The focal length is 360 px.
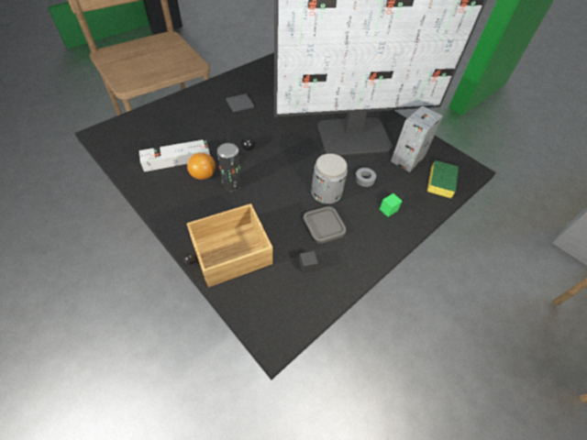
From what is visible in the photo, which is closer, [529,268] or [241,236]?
[241,236]

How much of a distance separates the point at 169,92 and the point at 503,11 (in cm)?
193.8

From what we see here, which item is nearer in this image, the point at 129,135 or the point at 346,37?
the point at 346,37

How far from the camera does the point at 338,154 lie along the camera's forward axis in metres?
1.112

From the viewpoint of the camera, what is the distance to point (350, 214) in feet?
3.213

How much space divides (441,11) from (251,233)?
2.382 ft

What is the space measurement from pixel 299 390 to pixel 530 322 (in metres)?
0.983

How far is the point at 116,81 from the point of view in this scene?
155.7cm

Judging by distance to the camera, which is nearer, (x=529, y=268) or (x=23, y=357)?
(x=23, y=357)

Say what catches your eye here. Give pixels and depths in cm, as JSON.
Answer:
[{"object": "block", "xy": [391, 204], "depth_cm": 95.4}, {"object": "tile", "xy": [239, 103], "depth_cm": 125.0}, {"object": "monitor", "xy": [366, 61], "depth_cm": 96.5}, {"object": "sponge", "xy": [443, 179], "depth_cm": 103.5}]

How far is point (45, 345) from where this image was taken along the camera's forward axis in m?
1.321

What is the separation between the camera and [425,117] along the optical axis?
1.001 meters

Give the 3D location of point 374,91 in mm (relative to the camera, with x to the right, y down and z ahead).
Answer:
(236, -374, 1044)

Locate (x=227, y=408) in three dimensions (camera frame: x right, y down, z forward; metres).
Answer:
(-0.223, 0.642, 1.224)

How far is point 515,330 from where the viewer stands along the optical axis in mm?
1441

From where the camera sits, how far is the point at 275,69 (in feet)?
3.092

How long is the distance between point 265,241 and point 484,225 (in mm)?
1354

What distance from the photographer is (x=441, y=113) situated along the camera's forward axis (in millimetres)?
2300
